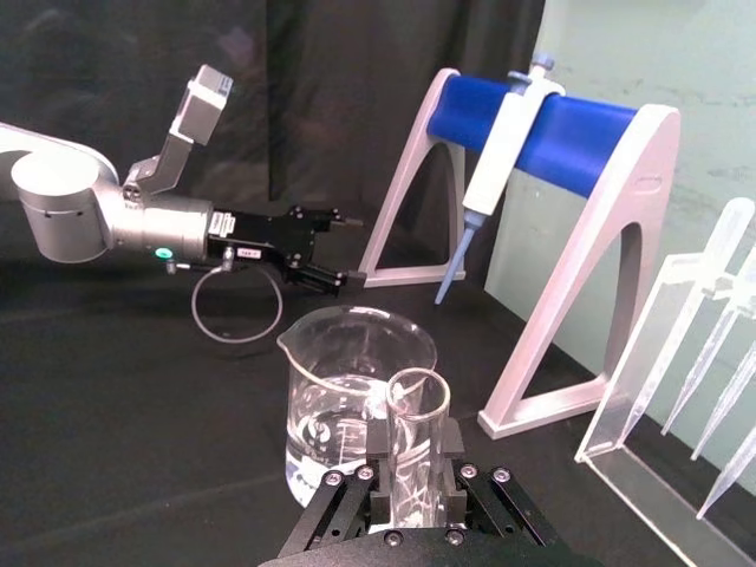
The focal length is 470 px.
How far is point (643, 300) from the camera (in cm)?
39.1
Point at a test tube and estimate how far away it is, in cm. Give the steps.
Pixel: (416, 463)
Edges: (390, 448), (442, 448)
Size in the image = 442 - 390 = 52 px
Actual size ≈ 1.5 cm
Distance from the camera = focal length × actual size / size in the image = 470 × 1.5 / 52 = 13.6 cm
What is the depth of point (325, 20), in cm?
76.1
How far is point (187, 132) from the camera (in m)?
0.338
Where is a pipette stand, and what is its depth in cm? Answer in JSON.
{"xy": [689, 282], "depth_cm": 30.1}
